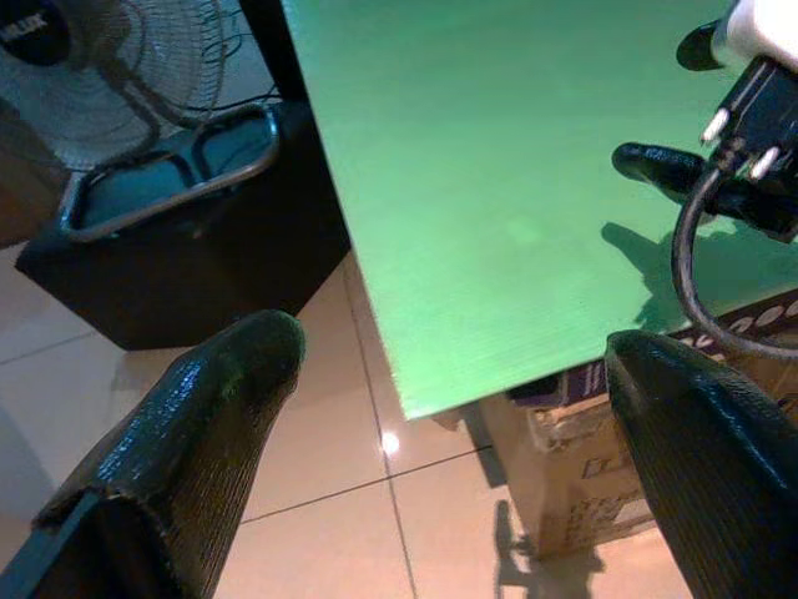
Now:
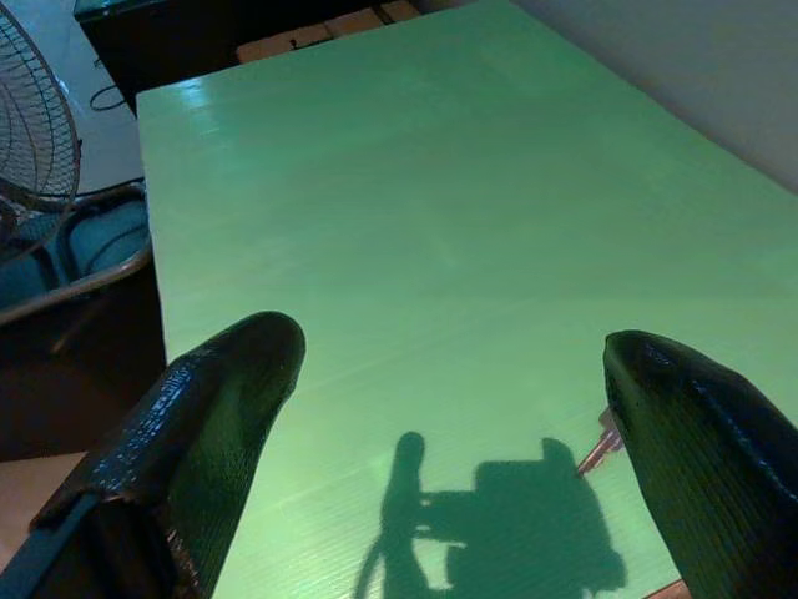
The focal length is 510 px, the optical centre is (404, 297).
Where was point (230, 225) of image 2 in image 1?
[368, 78]
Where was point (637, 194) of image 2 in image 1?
hidden
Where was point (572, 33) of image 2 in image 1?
out of view
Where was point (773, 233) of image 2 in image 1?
out of view
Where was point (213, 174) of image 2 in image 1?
[350, 44]
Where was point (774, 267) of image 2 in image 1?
out of view
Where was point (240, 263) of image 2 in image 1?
[380, 103]
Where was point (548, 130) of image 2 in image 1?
out of view
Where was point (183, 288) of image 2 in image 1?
[335, 121]
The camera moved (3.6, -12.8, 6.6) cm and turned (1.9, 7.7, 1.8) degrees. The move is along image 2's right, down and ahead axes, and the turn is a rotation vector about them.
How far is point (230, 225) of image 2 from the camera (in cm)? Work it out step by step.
Same point in image 1: (368, 78)
Lens distortion: small
With the camera's turn undone = (368, 78) rotated by (-1.9, -7.7, -1.8) degrees = (292, 96)
Parallax in y = 96 - 225 = -129 px
Pixels from centre = 96 - 297 = -201 px
Depth = (focal length * move down - pixels from centre * move ahead) / parallax = (510 * (-12.8) - (-201) * 6.6) / (-129) = (-6528 - (-1326.6)) / (-129) = -5201.4 / (-129) = 40.3 cm
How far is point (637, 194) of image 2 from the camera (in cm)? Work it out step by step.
Same point in image 1: hidden, so can't triangulate
Depth by eye ≈ 37.8 cm
